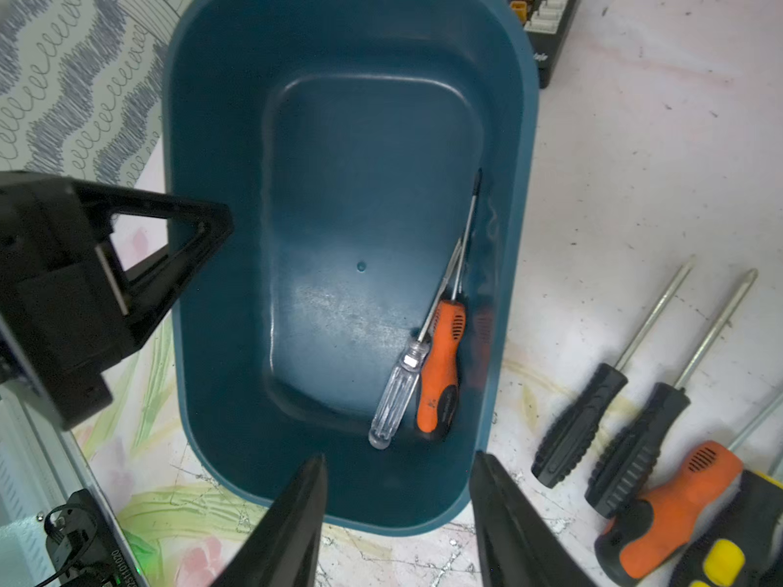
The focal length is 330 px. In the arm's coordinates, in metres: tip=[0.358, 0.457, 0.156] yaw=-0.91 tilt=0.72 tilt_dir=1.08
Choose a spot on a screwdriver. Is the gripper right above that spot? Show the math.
Screwdriver: pixel (567, 441)
Where the gripper would land: (455, 415)
Offset right in the picture ≈ 0.061 m
Offset up in the picture ≈ -0.012 m
Picture right, in the arm's axes = (cos(yaw), sin(yaw)) = (cos(-0.91), sin(-0.91)) = (0.614, -0.790)
Picture up, in the arm's axes = (-sin(yaw), cos(yaw)) = (0.790, 0.614)
Move = offset right × picture right + offset up × picture up = 0.061 × (0.614, -0.790) + (-0.012) × (0.790, 0.614) = (0.028, -0.056) m
New position = tip + move = (0.358, 0.457) + (0.028, -0.056) = (0.386, 0.401) m
Distance to move = √(0.028² + (-0.056)²) = 0.063 m
Lined up (within 0.02 m)? 0.063 ≥ 0.02, so no
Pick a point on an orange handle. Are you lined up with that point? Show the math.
Orange handle: pixel (440, 372)
Where the gripper would land: (455, 415)
Offset right in the picture ≈ -0.009 m
Offset up in the picture ≈ 0.023 m
Picture right, in the arm's axes = (cos(yaw), sin(yaw)) = (cos(-0.91), sin(-0.91)) = (0.614, -0.790)
Picture up, in the arm's axes = (-sin(yaw), cos(yaw)) = (0.790, 0.614)
Move = offset right × picture right + offset up × picture up = -0.009 × (0.614, -0.790) + 0.023 × (0.790, 0.614) = (0.013, 0.021) m
New position = tip + move = (0.358, 0.457) + (0.013, 0.021) = (0.371, 0.478) m
Distance to move = √(0.013² + 0.021²) = 0.025 m
Lined up (within 0.02 m)? 0.025 ≥ 0.02, so no
